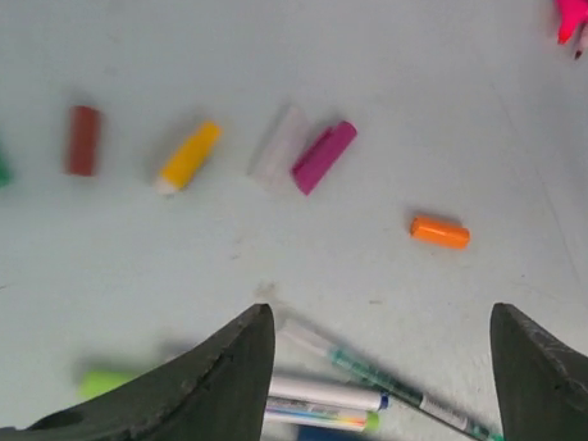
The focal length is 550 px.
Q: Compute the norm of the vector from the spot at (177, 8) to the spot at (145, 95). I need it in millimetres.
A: I'd say 45 mm.
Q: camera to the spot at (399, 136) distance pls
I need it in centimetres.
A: The camera is 29.3 cm from the spot at (399, 136).
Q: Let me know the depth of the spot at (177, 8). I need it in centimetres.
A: It's about 28.3 cm away.
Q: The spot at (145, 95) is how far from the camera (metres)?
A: The spot at (145, 95) sits about 0.278 m away.
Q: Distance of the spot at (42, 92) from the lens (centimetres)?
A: I'd say 27.3 cm.
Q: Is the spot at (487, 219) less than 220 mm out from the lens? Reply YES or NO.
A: NO
